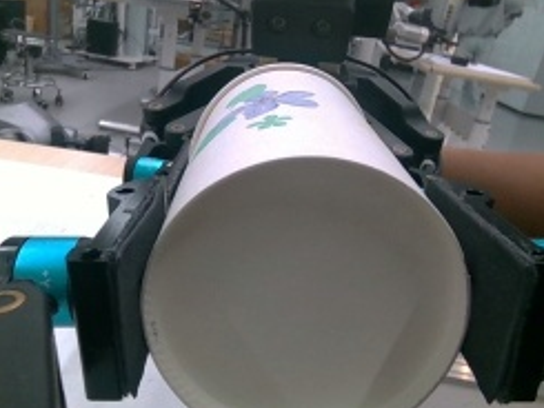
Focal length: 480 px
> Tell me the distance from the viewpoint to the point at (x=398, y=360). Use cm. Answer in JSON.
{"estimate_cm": 8.4}
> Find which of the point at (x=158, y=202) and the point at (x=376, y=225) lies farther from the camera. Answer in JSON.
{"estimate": "point at (x=158, y=202)"}
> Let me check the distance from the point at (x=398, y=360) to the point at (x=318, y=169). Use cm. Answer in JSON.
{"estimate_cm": 3.7}
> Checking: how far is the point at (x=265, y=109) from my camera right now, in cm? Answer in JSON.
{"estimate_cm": 10.5}
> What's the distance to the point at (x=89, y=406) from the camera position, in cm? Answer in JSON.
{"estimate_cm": 22.6}
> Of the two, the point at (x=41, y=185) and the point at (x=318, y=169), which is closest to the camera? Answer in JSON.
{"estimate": "point at (x=318, y=169)"}
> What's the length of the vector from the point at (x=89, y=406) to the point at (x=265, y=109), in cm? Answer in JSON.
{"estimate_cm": 18.9}
